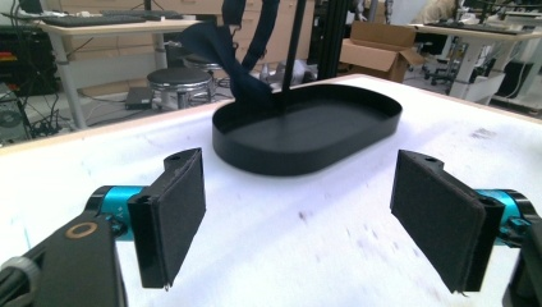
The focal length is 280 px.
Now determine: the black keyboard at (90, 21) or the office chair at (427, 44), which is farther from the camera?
the office chair
